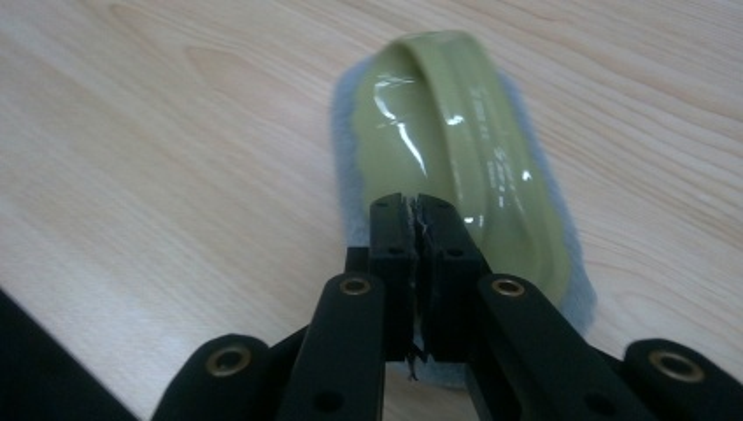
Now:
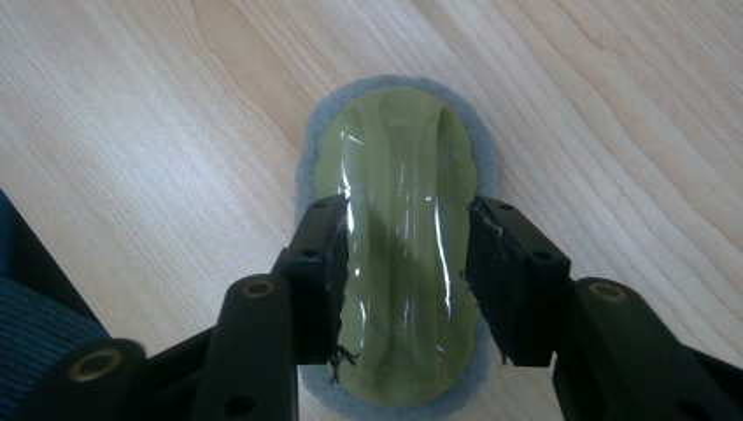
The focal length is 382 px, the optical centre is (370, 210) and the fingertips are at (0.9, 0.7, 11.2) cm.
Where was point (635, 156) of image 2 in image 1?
[626, 83]
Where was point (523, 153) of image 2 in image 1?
[531, 102]
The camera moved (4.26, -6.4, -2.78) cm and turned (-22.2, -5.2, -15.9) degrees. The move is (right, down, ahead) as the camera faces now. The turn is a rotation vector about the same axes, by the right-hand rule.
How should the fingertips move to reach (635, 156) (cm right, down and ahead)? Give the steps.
Same point in image 1: (626, 83)
Lens distortion: small
Corrected for the turn = (626, 83) rotated by (22.2, 5.2, 15.9) degrees = (798, -20)
Parallax in y = -20 - 156 = -176 px
Pixels from centre = -20 - 210 = -230 px
Depth = (focal length × move down - pixels from centre × move ahead) / parallax = (382 × (-6.4) - (-230) × (-2.78)) / (-176) = (-2444.8 - 639.4) / (-176) = -3084.2 / (-176) = 17.5 cm
Right of the camera = (x - centre x) × depth / focal length = (635 - 370) × 17.5 / 382 = 12.1 cm
Down from the camera = (y - centre y) × depth / focal length = (156 - 210) × 17.5 / 382 = -2.5 cm
From the fingertips = (right, down, depth) - fingertips = (12.1, -2.5, 17.5) - (0.9, 0.7, 11.2) = (11.2, -3.2, 6.3) cm
If I closed now, would that point be between the fingertips? no
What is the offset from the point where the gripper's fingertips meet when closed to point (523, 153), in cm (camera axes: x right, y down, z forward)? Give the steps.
Same point in image 1: (531, 102)
Lens distortion: small
Corrected for the turn = (531, 102) rotated by (22.2, 5.2, 15.9) degrees = (664, -25)
Parallax in y = -25 - 153 = -178 px
Pixels from centre = -25 - 210 = -235 px
Depth = (focal length × move down - pixels from centre × move ahead) / parallax = (382 × (-6.4) - (-235) × (-2.78)) / (-178) = (-2444.8 - 653.3) / (-178) = -3098.1 / (-178) = 17.4 cm
Right of the camera = (x - centre x) × depth / focal length = (523 - 370) × 17.4 / 382 = 7.0 cm
Down from the camera = (y - centre y) × depth / focal length = (153 - 210) × 17.4 / 382 = -2.6 cm
From the fingertips = (right, down, depth) - fingertips = (7.0, -2.6, 17.4) - (0.9, 0.7, 11.2) = (6.1, -3.3, 6.2) cm
If I closed now, would that point be between the fingertips? no
